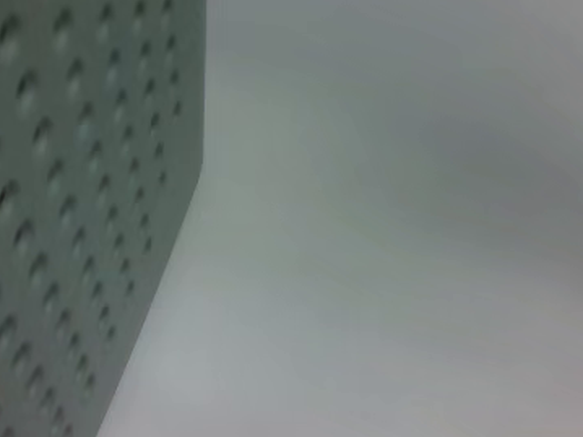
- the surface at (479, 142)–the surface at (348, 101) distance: 35 millimeters
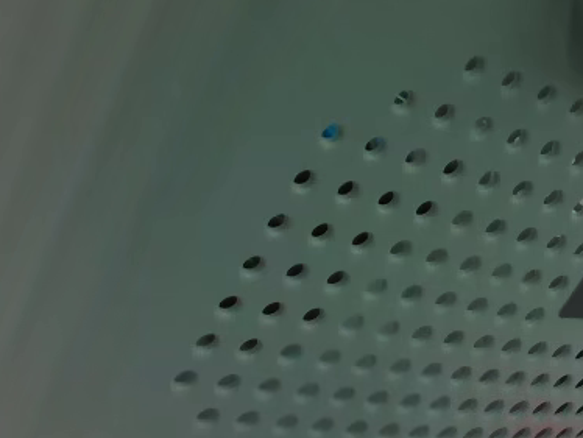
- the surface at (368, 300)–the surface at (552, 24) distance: 67 millimeters
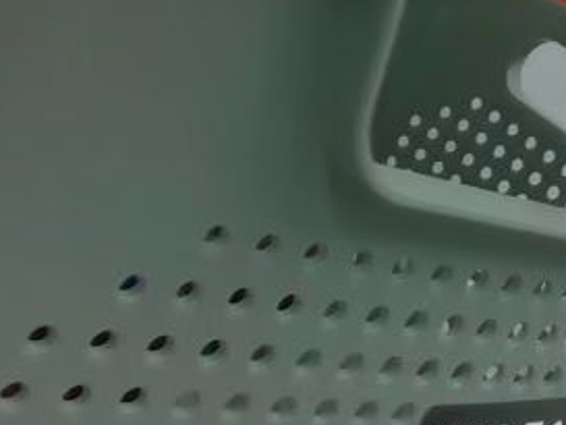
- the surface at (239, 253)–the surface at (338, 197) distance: 18 millimeters
